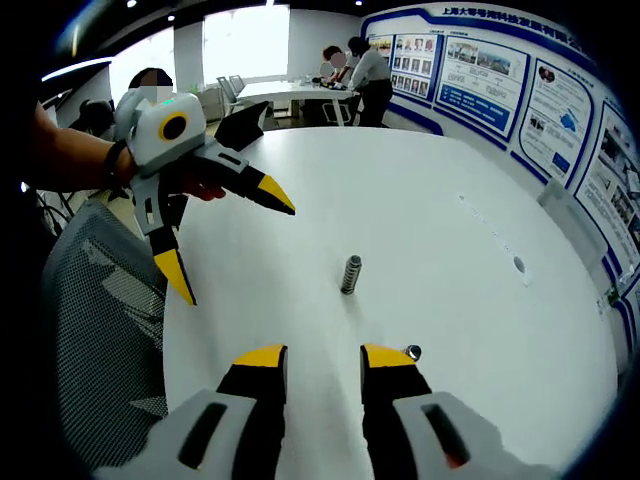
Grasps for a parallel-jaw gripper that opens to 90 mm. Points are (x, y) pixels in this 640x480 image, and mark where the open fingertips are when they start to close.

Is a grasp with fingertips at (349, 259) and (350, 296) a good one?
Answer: Yes

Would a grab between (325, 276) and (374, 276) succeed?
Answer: Yes

